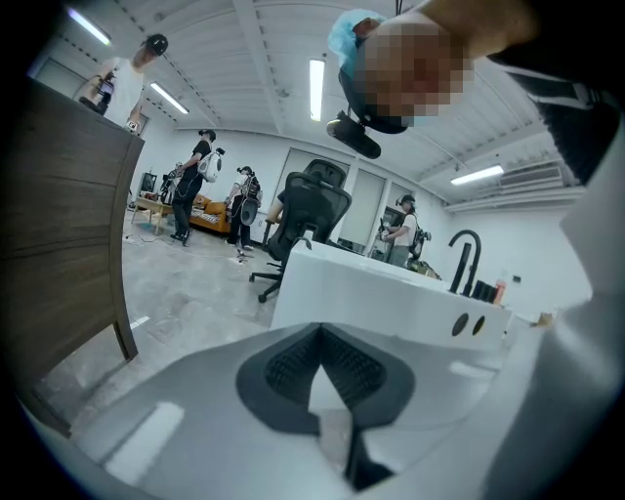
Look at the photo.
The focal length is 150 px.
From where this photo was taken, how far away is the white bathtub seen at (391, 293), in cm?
It's about 35.0 cm away.
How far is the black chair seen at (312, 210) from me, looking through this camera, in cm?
Around 105.2 cm.
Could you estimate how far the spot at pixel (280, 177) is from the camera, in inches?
128.5 in or so.
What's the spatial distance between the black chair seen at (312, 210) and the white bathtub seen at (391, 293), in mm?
Somewhere around 840 mm.
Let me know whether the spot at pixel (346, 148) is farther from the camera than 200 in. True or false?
False
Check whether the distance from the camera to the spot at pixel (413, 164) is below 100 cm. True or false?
False
